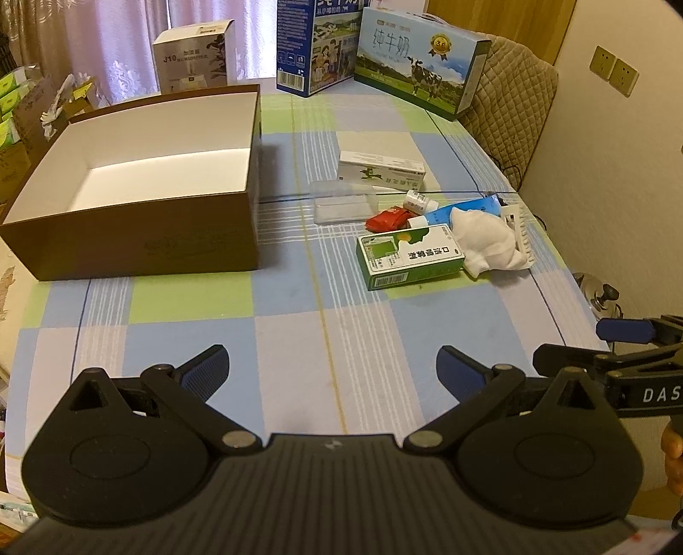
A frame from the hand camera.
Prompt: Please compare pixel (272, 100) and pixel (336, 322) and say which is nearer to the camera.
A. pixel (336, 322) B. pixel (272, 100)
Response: A.

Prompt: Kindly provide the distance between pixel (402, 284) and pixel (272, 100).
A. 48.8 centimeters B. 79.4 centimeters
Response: A.

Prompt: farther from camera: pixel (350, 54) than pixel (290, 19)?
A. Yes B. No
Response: A.

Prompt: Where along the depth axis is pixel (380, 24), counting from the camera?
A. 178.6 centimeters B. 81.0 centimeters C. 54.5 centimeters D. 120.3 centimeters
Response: C.

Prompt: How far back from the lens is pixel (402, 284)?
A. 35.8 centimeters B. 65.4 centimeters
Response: A.

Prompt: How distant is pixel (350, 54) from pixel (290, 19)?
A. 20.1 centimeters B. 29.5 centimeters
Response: A.

